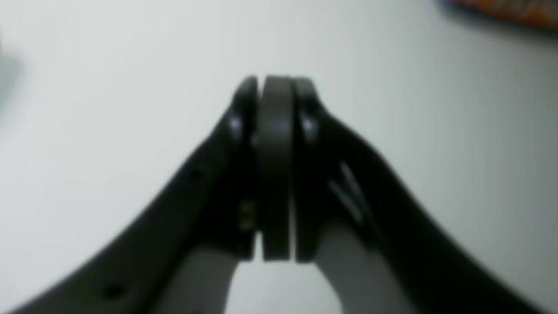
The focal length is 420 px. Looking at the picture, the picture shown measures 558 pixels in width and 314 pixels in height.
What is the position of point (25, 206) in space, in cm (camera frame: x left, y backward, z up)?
(14.0, -23.7, -2.7)

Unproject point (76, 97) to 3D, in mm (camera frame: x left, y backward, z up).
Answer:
(135, -283, 40)

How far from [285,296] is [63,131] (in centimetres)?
17.0

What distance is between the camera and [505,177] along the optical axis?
0.326 meters

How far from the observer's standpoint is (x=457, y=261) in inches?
2.43

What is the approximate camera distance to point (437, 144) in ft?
1.085

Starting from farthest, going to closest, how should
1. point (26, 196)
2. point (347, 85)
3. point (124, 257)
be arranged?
point (347, 85)
point (26, 196)
point (124, 257)

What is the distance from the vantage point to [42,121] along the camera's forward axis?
268mm

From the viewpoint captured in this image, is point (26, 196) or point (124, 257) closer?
point (124, 257)

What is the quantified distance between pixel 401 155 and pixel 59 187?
23.0 cm

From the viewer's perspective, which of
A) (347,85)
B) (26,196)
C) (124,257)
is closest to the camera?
(124,257)

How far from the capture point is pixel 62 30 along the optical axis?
313 millimetres

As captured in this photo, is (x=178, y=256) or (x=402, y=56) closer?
(x=178, y=256)

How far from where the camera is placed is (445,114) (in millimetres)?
353

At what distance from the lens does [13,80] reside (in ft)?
0.919

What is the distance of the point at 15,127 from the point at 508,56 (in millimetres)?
433

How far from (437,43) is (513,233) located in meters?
0.199

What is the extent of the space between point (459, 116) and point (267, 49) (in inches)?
6.74

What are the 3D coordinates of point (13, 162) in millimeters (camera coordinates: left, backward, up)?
(155, -249, -3)

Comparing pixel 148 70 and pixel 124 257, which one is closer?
pixel 124 257

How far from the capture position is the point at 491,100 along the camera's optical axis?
375mm

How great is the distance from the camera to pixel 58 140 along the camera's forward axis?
0.263 metres

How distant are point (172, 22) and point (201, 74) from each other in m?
0.061
